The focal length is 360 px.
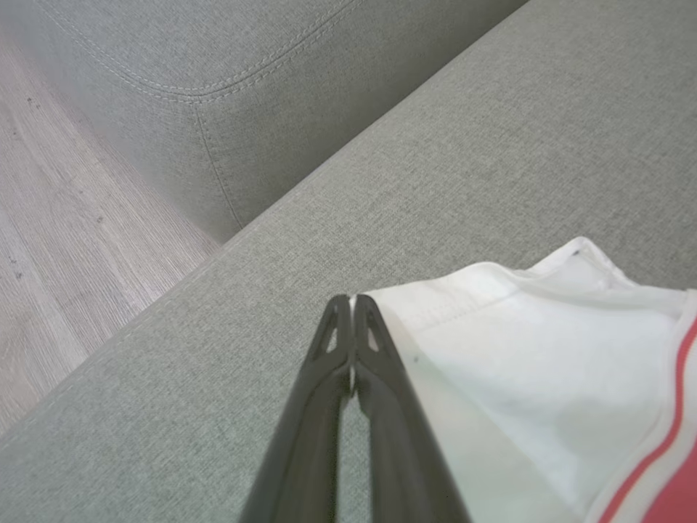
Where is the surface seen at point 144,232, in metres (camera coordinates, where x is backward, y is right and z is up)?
(-0.588, -0.339, 0.048)

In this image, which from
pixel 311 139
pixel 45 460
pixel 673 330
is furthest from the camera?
pixel 311 139

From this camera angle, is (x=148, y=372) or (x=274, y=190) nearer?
(x=148, y=372)

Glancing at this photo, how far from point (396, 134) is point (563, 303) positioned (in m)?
0.130

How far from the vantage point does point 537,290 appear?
0.477 ft

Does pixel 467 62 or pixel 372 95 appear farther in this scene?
pixel 372 95

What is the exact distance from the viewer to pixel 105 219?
601 mm

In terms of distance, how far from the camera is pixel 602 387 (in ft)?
0.418

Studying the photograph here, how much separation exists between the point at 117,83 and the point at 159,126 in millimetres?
45

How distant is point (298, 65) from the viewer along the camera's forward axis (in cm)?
27.3

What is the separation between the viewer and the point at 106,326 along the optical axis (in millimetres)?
535

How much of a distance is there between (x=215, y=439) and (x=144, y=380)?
1.94 inches

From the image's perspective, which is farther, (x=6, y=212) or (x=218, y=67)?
(x=6, y=212)

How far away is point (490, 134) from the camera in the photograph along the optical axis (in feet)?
0.630

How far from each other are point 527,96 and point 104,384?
27.3 centimetres

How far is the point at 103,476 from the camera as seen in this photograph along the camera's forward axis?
14.6cm

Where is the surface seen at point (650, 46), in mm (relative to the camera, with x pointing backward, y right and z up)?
(-201, 175, 125)

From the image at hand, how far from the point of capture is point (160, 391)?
160 millimetres

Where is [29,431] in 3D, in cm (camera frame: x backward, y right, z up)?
(-17.4, -16.7, -8.8)

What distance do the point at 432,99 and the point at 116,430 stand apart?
9.53 inches

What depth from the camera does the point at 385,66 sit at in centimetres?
31.6

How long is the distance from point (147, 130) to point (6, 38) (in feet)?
2.826

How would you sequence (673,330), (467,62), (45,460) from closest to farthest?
1. (673,330)
2. (45,460)
3. (467,62)
